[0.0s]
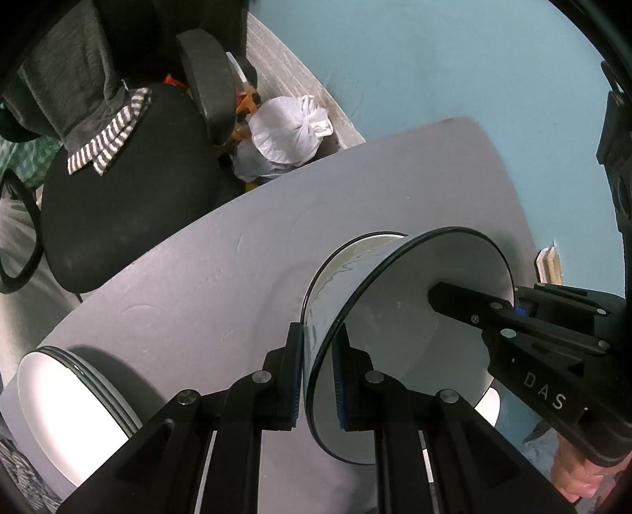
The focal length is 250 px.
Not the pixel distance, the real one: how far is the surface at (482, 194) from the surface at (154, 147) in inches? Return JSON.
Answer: {"result_in": 21.5}
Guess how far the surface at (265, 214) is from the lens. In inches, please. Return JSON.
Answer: {"result_in": 7.3}
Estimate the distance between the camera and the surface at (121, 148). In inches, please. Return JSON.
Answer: {"result_in": 13.5}
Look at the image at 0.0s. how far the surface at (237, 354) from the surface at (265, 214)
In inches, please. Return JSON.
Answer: {"result_in": 4.3}
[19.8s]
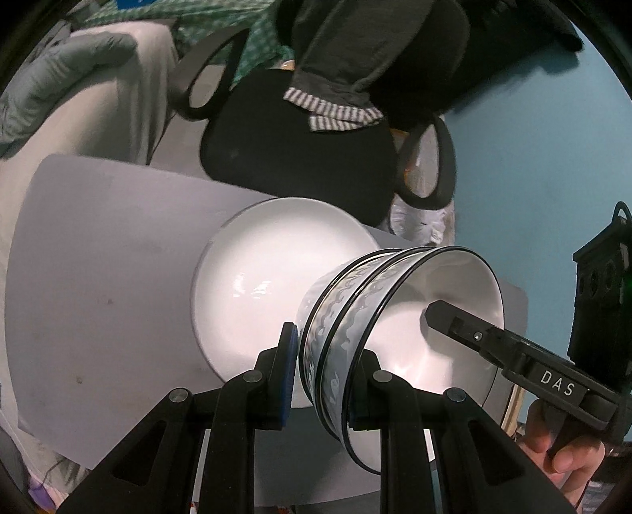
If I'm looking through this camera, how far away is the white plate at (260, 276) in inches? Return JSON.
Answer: {"result_in": 8.1}
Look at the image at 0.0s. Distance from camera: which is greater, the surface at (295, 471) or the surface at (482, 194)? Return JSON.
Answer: {"result": "surface at (482, 194)"}
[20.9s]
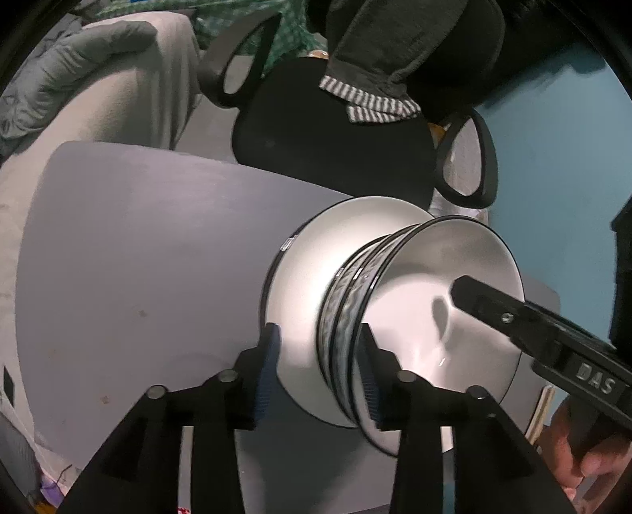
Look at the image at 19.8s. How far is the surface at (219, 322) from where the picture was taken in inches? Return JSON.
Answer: {"result_in": 7.1}
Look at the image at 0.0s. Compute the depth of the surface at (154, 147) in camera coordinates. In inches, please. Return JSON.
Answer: {"result_in": 14.4}
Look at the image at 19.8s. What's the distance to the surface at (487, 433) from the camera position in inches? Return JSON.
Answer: {"result_in": 1.7}
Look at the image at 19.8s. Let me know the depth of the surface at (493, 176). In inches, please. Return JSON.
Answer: {"result_in": 23.5}
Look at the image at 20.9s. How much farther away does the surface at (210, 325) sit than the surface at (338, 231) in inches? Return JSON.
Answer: {"result_in": 0.9}
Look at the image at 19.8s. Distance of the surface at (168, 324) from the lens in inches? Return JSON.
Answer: {"result_in": 7.4}
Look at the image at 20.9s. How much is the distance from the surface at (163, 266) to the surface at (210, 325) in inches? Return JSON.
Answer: {"result_in": 2.3}
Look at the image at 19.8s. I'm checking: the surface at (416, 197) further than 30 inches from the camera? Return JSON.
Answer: {"result": false}
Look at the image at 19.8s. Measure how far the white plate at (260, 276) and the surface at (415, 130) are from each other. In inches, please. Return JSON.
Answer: {"result_in": 23.2}
